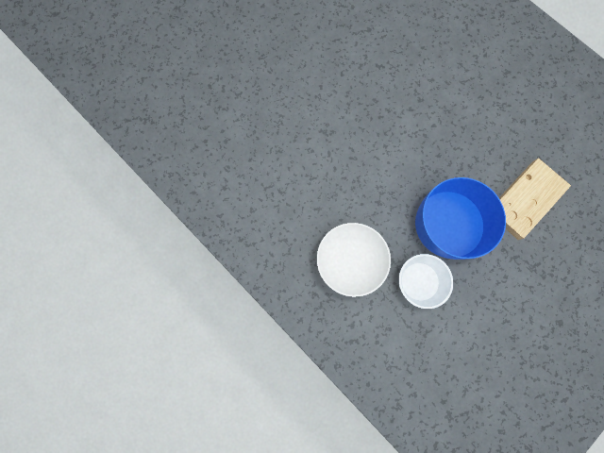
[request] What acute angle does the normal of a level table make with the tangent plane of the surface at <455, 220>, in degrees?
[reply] 90
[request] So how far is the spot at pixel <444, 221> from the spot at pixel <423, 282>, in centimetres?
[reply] 15.1
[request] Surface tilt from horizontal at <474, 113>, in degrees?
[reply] 0
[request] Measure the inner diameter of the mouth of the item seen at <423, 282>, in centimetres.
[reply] 10.8
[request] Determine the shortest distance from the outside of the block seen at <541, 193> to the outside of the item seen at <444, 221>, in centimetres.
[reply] 1.0
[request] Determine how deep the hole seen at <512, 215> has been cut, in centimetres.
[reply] 0.6
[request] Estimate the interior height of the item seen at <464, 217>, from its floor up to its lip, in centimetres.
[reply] 7.7
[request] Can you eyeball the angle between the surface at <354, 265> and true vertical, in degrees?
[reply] 90
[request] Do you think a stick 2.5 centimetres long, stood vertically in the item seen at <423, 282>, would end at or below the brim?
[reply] yes
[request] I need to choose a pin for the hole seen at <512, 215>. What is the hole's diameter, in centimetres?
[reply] 2.1
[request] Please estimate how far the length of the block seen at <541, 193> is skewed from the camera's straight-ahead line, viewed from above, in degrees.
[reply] 45
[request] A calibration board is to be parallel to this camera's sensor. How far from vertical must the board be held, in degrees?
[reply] 79
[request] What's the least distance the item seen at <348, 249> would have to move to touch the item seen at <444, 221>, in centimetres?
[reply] 8.1
